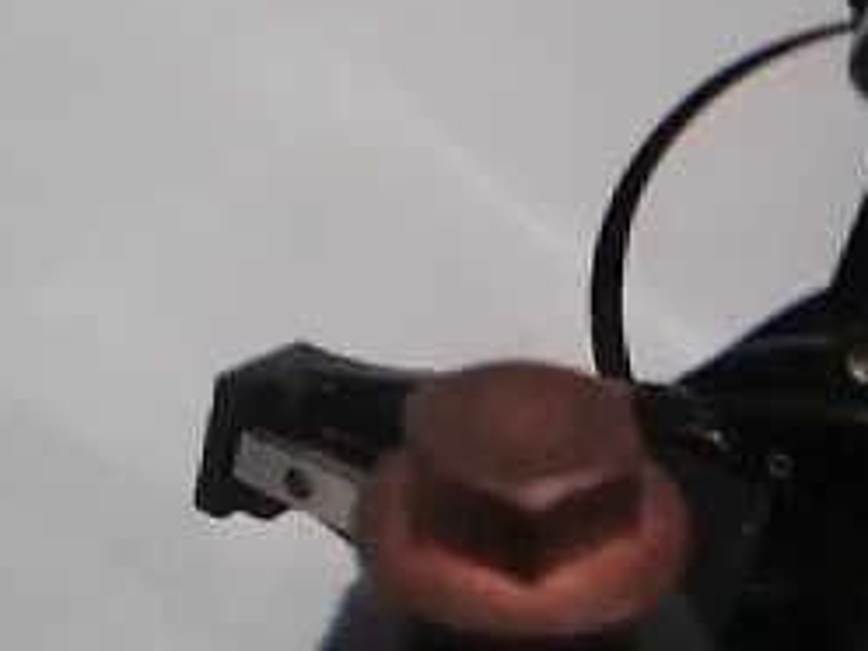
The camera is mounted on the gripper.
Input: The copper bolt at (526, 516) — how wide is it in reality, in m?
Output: 0.018
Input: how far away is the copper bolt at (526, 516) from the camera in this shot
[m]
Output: 0.092
